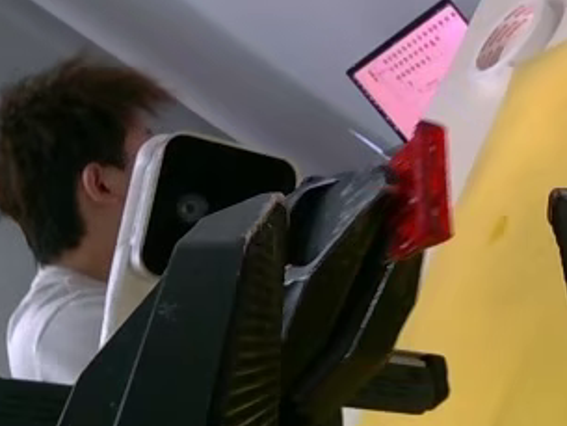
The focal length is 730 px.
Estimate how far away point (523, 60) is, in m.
0.648
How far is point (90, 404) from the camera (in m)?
0.064
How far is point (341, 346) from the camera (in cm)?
11.4
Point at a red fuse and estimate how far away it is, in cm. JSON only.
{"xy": [419, 190], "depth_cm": 10.2}
